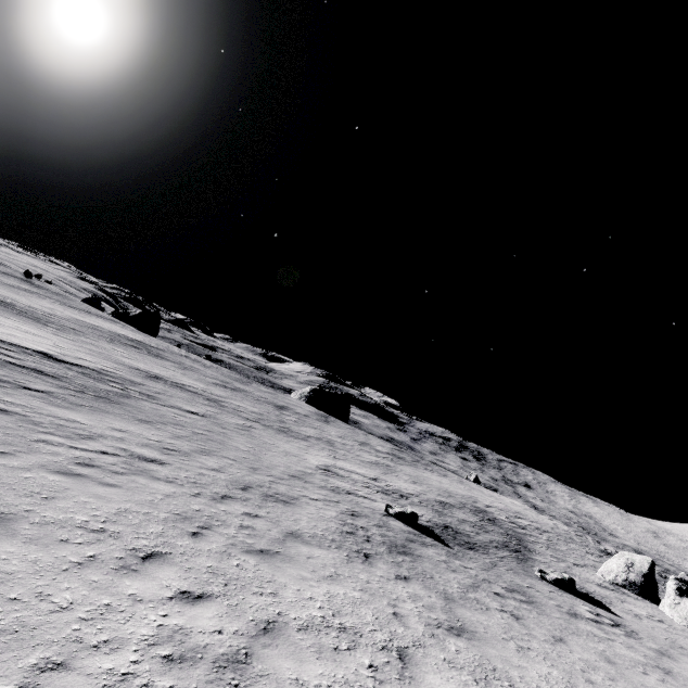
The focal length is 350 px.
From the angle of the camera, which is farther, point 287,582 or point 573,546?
point 573,546

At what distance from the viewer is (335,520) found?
11.4 m

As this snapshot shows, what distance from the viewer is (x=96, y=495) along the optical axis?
661 centimetres

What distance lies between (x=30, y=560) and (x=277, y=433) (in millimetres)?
20765

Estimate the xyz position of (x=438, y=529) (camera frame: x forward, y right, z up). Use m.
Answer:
(16.61, 4.55, -8.92)

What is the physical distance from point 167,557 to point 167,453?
6.27 meters

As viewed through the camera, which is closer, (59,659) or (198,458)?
(59,659)

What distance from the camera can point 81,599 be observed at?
3995 millimetres

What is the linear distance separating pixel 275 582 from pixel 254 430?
55.2 ft

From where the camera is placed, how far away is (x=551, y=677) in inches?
253

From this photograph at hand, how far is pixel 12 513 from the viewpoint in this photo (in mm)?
5042

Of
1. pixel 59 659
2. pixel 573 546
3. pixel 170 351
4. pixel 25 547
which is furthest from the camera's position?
pixel 170 351

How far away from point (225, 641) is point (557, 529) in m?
39.1

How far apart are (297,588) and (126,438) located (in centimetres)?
768

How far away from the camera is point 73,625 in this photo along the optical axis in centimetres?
359

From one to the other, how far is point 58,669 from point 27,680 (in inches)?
9.2

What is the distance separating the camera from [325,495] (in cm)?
1402

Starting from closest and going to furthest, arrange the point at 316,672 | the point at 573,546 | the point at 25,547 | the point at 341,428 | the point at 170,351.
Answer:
the point at 316,672, the point at 25,547, the point at 573,546, the point at 341,428, the point at 170,351

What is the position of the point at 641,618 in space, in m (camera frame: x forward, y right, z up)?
(14.59, 12.52, -11.57)

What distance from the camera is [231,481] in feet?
35.9

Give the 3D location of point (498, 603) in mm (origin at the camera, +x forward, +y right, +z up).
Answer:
(9595, 4279, -7228)

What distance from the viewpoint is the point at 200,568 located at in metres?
5.60

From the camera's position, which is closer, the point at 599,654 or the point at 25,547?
the point at 25,547
